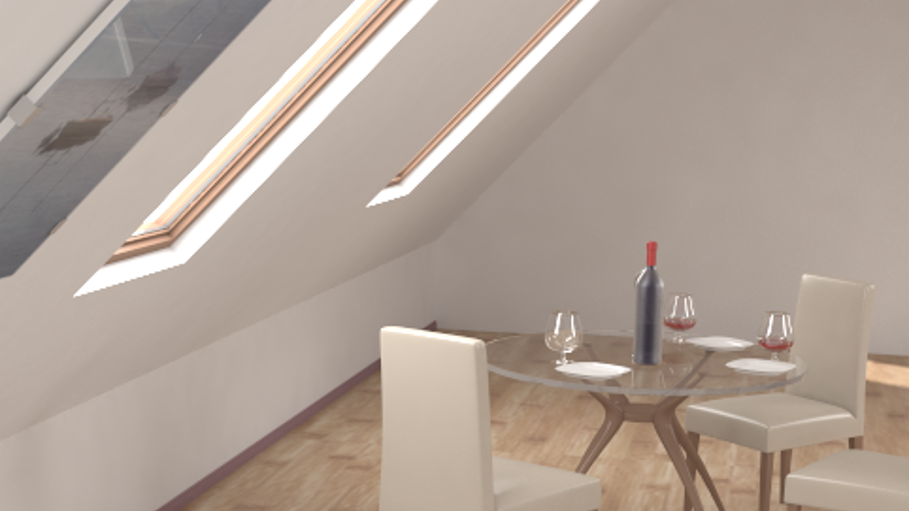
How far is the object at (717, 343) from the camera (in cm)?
635.2
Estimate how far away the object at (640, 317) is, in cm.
604.0
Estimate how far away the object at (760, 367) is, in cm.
589.4
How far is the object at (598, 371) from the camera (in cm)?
566.2
